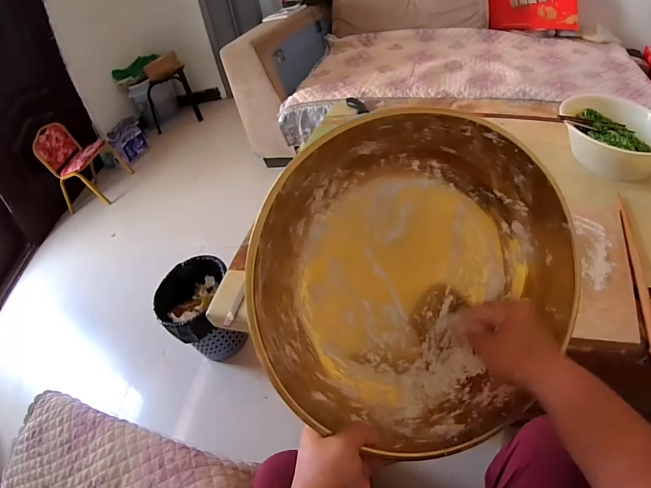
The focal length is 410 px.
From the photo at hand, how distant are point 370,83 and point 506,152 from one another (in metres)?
1.37

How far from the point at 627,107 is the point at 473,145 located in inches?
31.96

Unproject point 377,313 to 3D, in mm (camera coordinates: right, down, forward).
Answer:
(52, 69, 405)

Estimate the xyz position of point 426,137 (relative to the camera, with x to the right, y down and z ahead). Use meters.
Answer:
(0.091, -0.102, 0.371)

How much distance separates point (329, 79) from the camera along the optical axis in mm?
1709

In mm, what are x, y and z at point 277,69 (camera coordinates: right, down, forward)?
(-246, -767, 1703)

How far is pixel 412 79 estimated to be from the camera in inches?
61.34

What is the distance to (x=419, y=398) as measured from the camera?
399 mm

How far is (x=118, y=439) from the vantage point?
741 millimetres

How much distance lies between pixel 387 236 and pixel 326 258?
0.07 metres

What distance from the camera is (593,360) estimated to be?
550 mm

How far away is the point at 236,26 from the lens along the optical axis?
2953mm

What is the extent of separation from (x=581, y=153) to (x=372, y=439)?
88.7cm

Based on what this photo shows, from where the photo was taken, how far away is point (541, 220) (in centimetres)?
37.7

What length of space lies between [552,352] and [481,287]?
0.15 meters

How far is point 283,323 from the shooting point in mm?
374

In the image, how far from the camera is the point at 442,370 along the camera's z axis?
0.41 metres
